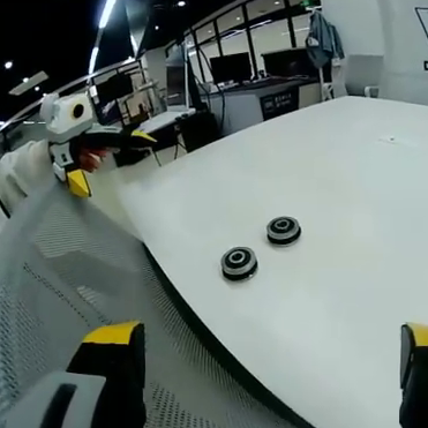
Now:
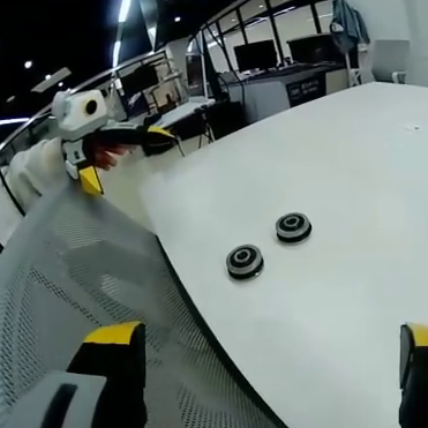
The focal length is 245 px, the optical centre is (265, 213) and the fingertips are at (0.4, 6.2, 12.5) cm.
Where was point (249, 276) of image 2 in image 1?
[243, 277]
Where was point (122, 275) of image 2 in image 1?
[114, 275]
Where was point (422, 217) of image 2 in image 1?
[404, 221]
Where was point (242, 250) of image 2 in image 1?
[237, 252]
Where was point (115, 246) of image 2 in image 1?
[103, 247]
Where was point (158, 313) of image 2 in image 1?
[152, 314]
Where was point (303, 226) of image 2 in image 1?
[293, 229]
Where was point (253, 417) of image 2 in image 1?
[259, 414]
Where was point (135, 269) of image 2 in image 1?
[125, 270]
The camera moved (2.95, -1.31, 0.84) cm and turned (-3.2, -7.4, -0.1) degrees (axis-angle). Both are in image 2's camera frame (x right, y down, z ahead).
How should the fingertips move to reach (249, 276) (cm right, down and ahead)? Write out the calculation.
In image 1: (243, 277)
Lens distortion: small
Without the rotation = (243, 277) rotated by (3.2, 7.4, 0.1) degrees = (275, 262)
Shift in x = 275 - 249 = 26 px
Pixels from centre = 275 - 265 = 10 px
Depth = (focal length · move right - pixels from centre · move ahead) / shift = (245 · 2.95 - 10 · 0.84) / 26 = (722.75 - 8.4) / 26 = 714.35 / 26 = 27.5 cm
Right of the camera ≈ -1.8 cm
Down from the camera ≈ 7.3 cm
From the fingertips = (right, down, depth) - fingertips = (-1.8, 7.3, 27.5) - (0.4, 6.2, 12.5) = (-2.2, 1.1, 15.0) cm
Is that point where the fingertips would close? no
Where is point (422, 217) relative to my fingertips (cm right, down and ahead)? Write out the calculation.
In image 1: (404, 221)
Lens distortion: too large to triangulate
Estimated depth ≈ 27.2 cm
Right of the camera ≈ 20.5 cm
Down from the camera ≈ 0.5 cm
From the fingertips = (right, down, depth) - fingertips = (20.5, 0.5, 27.2) - (0.4, 6.2, 12.5) = (20.1, -5.7, 14.7) cm
Is that point where the fingertips would close? no
